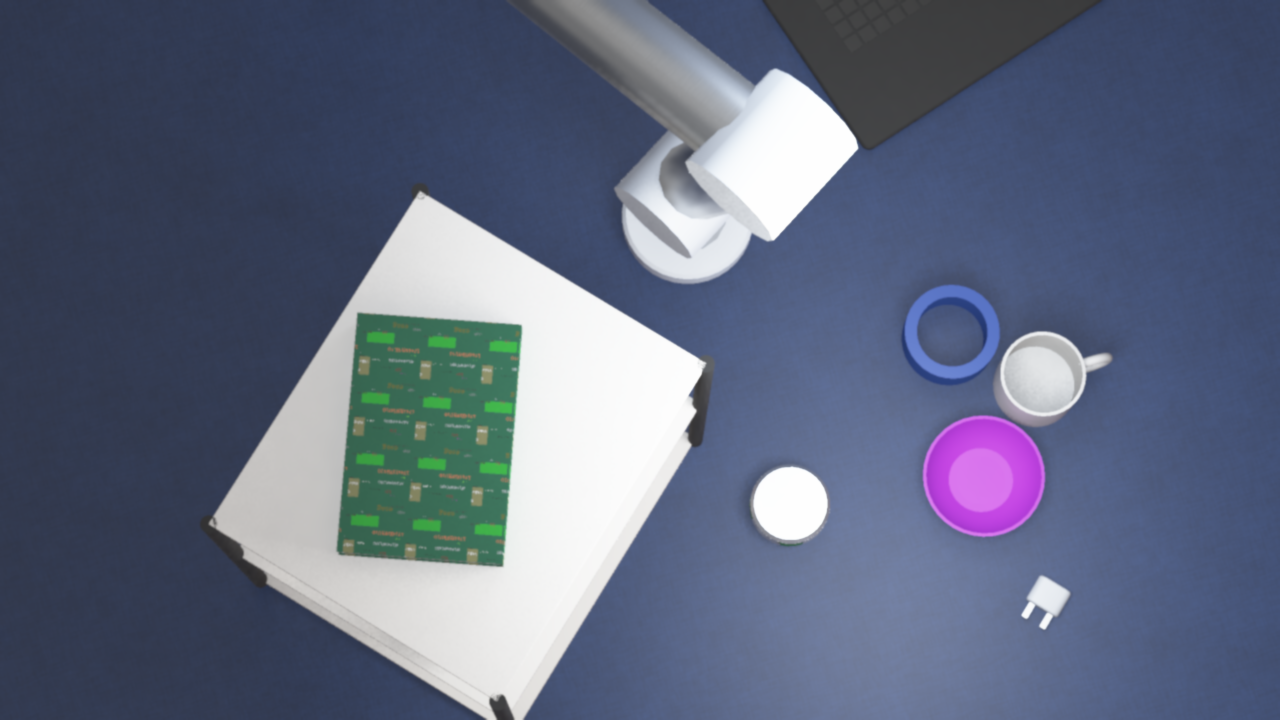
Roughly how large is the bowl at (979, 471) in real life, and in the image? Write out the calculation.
Actual span ≈ 12.8 cm
Endpoints: (941, 433), (1026, 518)
Span in pixels = √((1026 - 941)² + (518 - 433)²) = 120 px
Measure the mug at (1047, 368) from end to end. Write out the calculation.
Actual span ≈ 10.4 cm
Endpoints: (1007, 415), (1070, 342)
Span in pixels = √((1070 - 1007)² + (415 - 342)²) = 96 px
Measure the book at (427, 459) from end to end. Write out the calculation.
Actual span ≈ 22.8 cm
Endpoints: (419, 560), (439, 318)
Span in pixels = √((439 - 419)² + (560 - 318)²) = 243 px
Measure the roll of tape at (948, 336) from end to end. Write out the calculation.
Actual span ≈ 10.9 cm
Endpoints: (922, 376), (978, 293)
Span in pixels = √((978 - 922)² + (376 - 293)²) = 100 px
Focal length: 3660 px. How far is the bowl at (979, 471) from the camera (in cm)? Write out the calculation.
Distance = focal length × actual span / span in pixels = 3660 × 12.8 / 120 = 390.4 cm
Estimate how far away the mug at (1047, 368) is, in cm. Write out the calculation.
Distance = focal length × actual span / span in pixels = 3660 × 10.4 / 96 = 396.5 cm
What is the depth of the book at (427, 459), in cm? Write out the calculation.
Distance = focal length × actual span / span in pixels = 3660 × 22.8 / 243 = 343.4 cm
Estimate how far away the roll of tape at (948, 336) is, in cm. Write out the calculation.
Distance = focal length × actual span / span in pixels = 3660 × 10.9 / 100 = 398.9 cm
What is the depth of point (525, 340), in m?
3.451
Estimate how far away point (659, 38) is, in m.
3.408
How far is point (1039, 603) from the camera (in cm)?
390.3
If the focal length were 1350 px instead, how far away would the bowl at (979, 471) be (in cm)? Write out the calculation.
Distance = focal length × actual span / span in pixels = 1350 × 12.8 / 120 = 144.0 cm
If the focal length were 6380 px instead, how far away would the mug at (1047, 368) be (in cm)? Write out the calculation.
Distance = focal length × actual span / span in pixels = 6380 × 10.4 / 96 = 691.2 cm
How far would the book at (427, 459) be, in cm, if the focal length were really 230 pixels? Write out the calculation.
Distance = focal length × actual span / span in pixels = 230 × 22.8 / 243 = 21.6 cm
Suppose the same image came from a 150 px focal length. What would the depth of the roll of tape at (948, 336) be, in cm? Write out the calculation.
Distance = focal length × actual span / span in pixels = 150 × 10.9 / 100 = 16.4 cm
